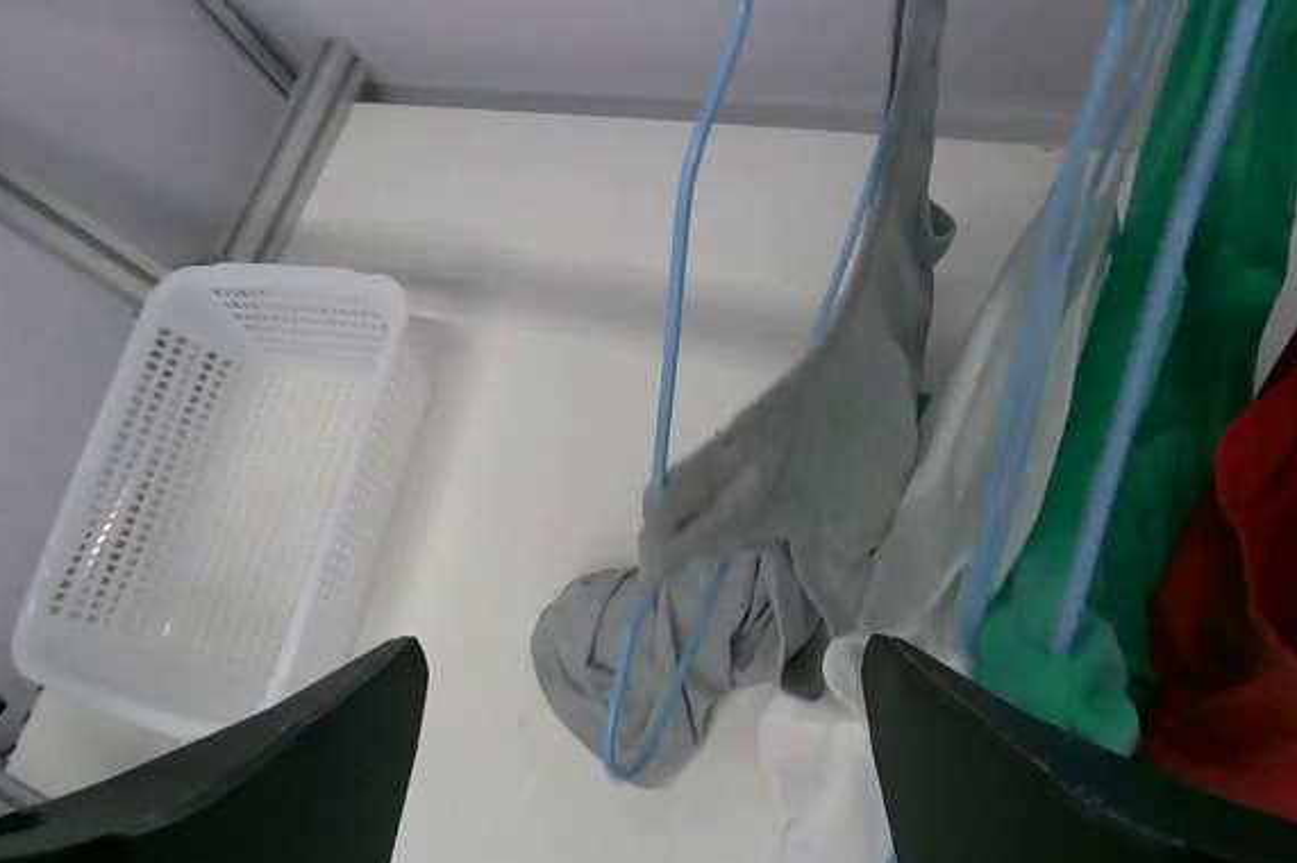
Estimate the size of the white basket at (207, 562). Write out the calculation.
Physical span ≈ 35.2 cm
Edge pixels: (152, 724), (317, 270)
Span in the image = sqrt((317 - 152)^2 + (724 - 270)^2) = 483 px
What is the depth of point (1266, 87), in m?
0.326
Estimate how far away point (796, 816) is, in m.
0.514
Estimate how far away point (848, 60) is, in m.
0.649
